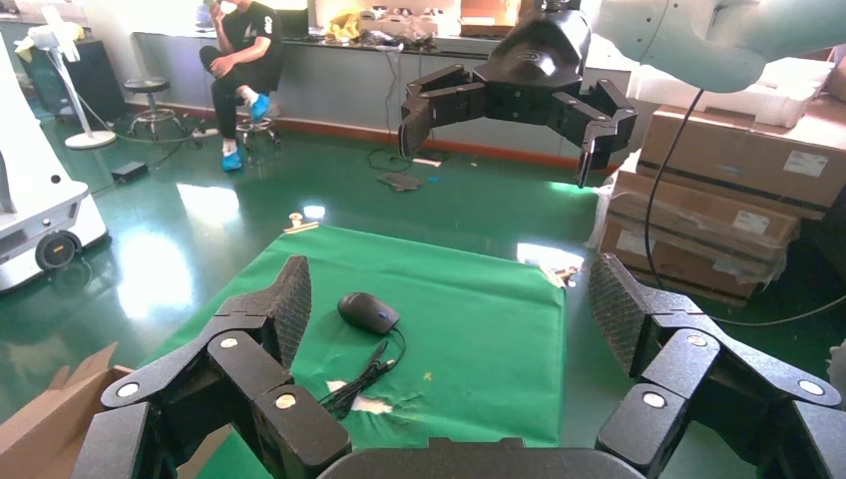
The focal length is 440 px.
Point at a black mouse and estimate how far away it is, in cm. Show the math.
Pixel: (362, 309)
Opposite edges: (343, 297), (390, 328)
Span in the image = sqrt((390 - 343)^2 + (328 - 297)^2) = 56 px
Physical span: about 9.6 cm
Depth = focal length * physical span / span in the image = 440 * 9.6 / 56 = 75.4 cm
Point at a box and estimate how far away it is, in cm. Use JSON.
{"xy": [770, 167], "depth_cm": 150.9}
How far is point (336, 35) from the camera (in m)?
3.13
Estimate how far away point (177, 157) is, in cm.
317.5
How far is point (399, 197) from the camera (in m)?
2.67
